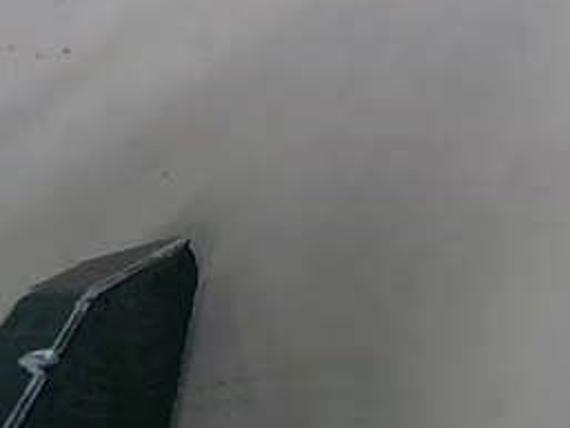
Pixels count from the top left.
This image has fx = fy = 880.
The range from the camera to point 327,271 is 10.7 centimetres.
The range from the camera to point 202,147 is 12.4 centimetres.
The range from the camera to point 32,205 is 12.1 centimetres.
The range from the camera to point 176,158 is 12.3 centimetres.
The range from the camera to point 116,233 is 11.5 centimetres.
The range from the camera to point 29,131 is 13.0 centimetres.
